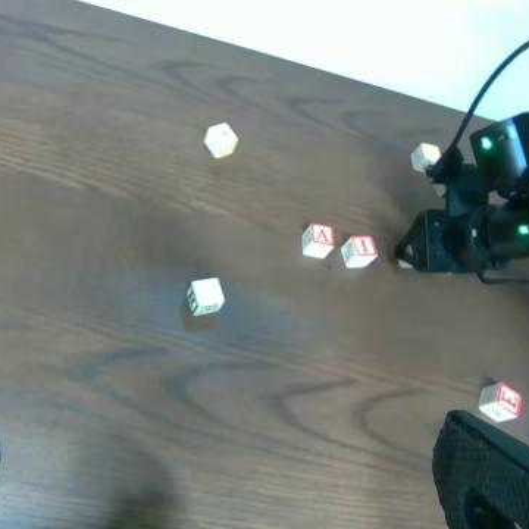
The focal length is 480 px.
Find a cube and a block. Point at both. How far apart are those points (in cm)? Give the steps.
Cube: at (318, 241), depth ≈ 58.6 cm
Block: at (500, 398), depth ≈ 54.5 cm
Offset in the image plane ≈ 27.3 cm
Depth offset = 58.6 - 54.5 = 4.1 cm
Total distance = √(offset in the image plane² + depth offset²) = √(27.3² + 4.1²) = 27.6 cm
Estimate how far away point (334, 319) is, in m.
0.572
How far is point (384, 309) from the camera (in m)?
0.597
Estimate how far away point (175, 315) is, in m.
0.525
